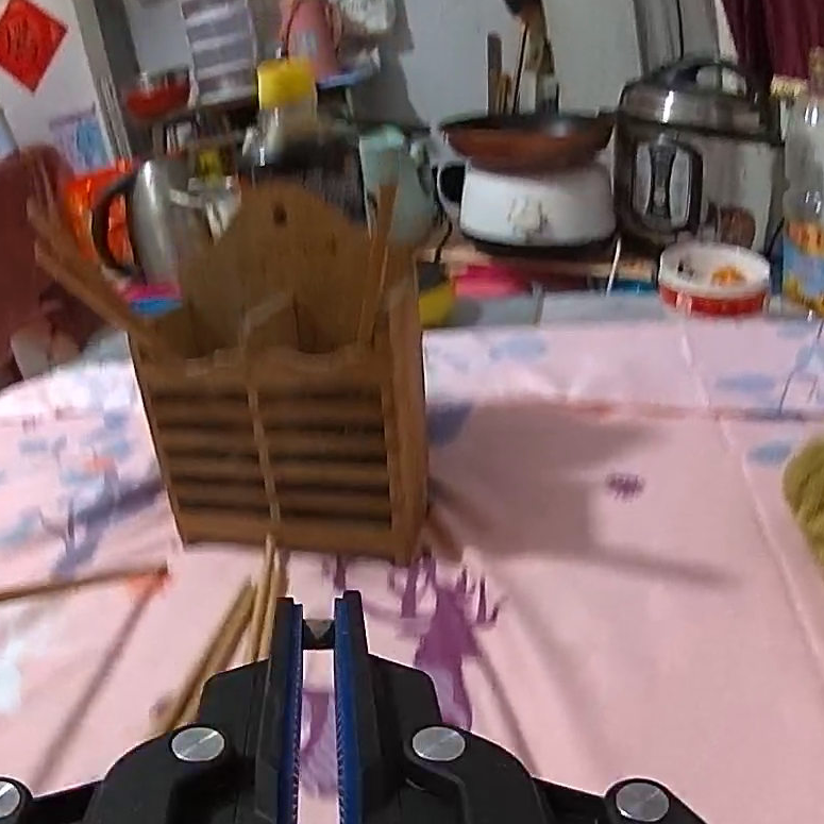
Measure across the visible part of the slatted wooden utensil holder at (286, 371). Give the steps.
Real span ≈ 20.3 cm
Opposite edges: (268, 184), (287, 548)
Apparent span = √((287 − 268)² + (548 − 184)²) = 364 px
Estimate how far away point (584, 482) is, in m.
0.369
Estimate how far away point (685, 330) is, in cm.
51.0
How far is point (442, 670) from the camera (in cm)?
26.7
